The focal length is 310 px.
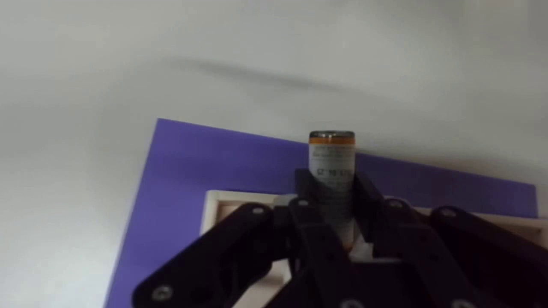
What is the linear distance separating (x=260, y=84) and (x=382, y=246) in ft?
0.583

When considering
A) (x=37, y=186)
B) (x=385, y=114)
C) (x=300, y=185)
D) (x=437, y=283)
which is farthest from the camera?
(x=385, y=114)

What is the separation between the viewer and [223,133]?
0.820 ft

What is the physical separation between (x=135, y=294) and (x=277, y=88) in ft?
0.694

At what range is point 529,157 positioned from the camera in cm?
28.5

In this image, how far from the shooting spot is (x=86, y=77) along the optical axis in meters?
0.246

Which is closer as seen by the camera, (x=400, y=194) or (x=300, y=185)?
(x=300, y=185)

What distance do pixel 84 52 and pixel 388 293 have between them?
275mm

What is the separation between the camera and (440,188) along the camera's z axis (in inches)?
10.38

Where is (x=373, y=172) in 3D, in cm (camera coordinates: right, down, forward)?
(8.1, 1.4, 25.9)

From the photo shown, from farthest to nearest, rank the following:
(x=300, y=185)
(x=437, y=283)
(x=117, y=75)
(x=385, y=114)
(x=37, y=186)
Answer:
1. (x=385, y=114)
2. (x=117, y=75)
3. (x=37, y=186)
4. (x=300, y=185)
5. (x=437, y=283)

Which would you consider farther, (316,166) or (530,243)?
(316,166)

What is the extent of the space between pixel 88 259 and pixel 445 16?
0.376 metres

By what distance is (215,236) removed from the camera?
4.10 inches

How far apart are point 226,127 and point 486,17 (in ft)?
0.947

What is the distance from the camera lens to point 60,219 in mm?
217

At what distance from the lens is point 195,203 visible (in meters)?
0.233

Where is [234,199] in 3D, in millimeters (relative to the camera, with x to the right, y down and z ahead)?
(-28, 30, 211)

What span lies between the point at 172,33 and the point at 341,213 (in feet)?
0.690

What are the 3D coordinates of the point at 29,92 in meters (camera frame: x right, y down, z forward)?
(-0.186, -0.048, 0.237)

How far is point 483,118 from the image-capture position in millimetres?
289

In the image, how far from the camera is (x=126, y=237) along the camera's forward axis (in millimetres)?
220

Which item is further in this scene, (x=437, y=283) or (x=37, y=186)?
(x=37, y=186)
